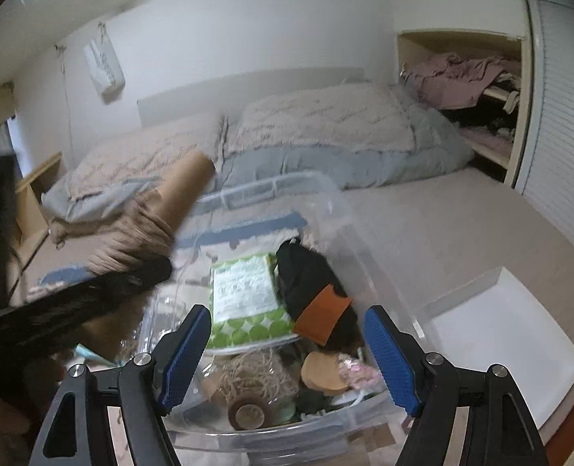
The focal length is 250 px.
Quick one: depth of the tape roll located at (x=251, y=410) in millimetres?

around 210 mm

Which of these two is further from the camera: the open closet located at (x=473, y=87), the green-and-white packet located at (x=247, y=297)?

the open closet

What's the camera depth reading for pixel (x=202, y=250) in millimetres?

around 575 mm

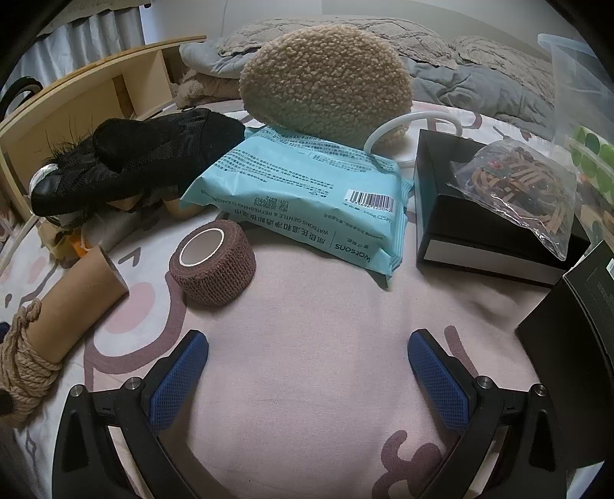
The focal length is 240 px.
Quick one: depth of the bed located at (x=307, y=384) in millimetres?

around 89 mm

Which of these two is further from the camera: pixel (x=184, y=182), the round fleecy cushion located at (x=326, y=81)?

pixel (x=184, y=182)

What's the camera depth reading for the black box located at (x=480, y=215) in millimetres?

around 85 mm

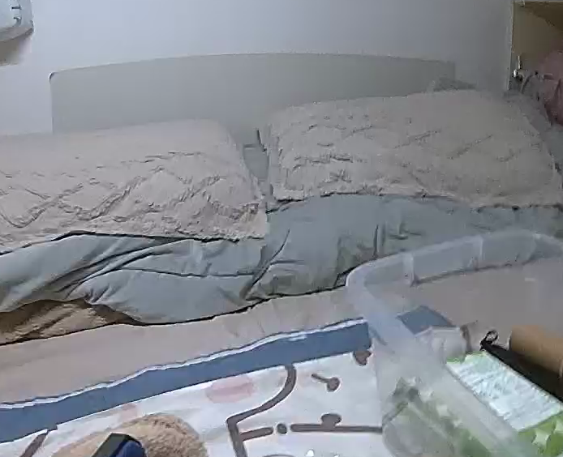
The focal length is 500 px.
Quick one: depth of pixel (x=482, y=48) in millimetres?

around 1460 mm

Which of these two is further from the camera: pixel (x=449, y=121), pixel (x=368, y=92)?

pixel (x=368, y=92)

What's the camera depth reading for pixel (x=444, y=431) in millimetres?

around 399 mm

